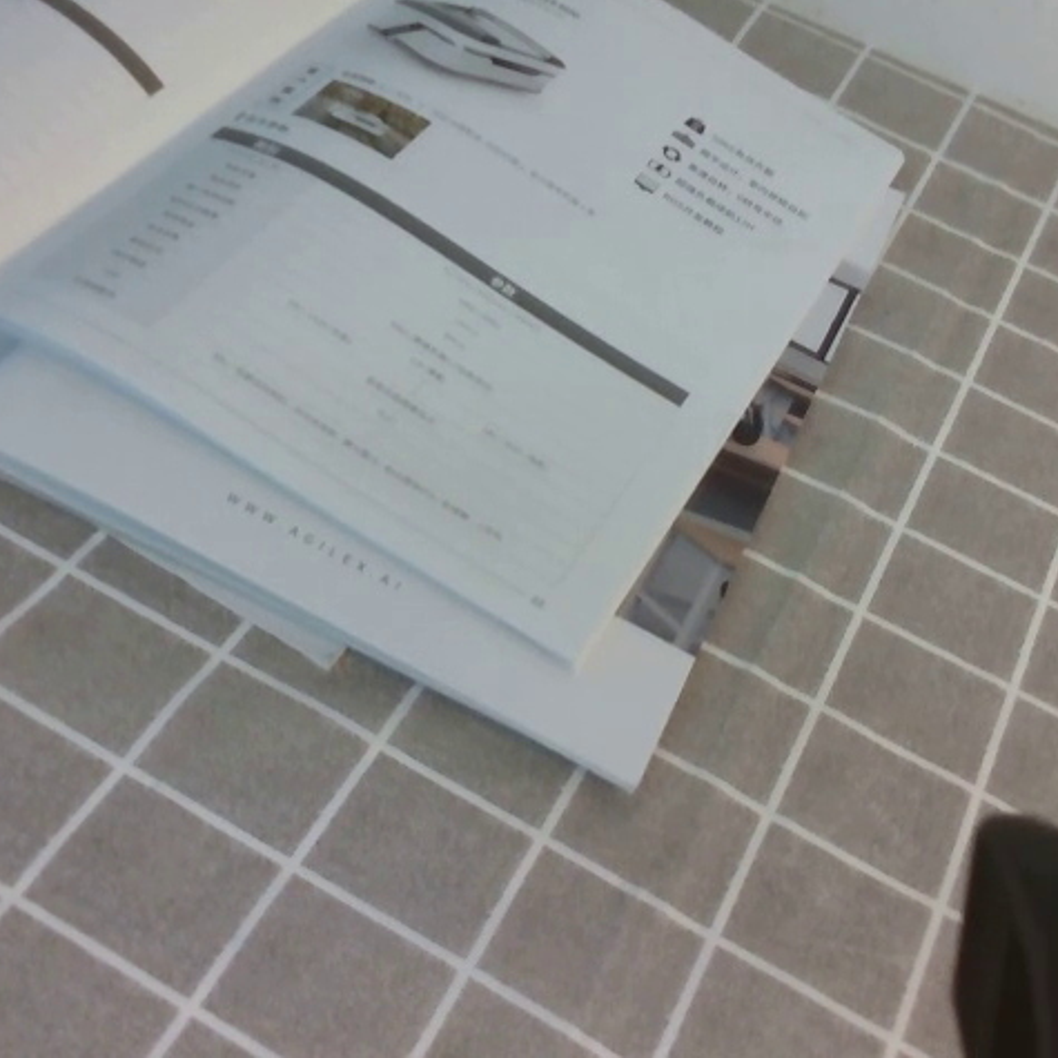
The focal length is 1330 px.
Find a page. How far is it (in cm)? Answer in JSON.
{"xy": [477, 290], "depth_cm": 42.9}
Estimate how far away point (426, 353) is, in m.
0.409
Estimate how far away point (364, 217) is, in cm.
43.3
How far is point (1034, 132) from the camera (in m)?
0.577
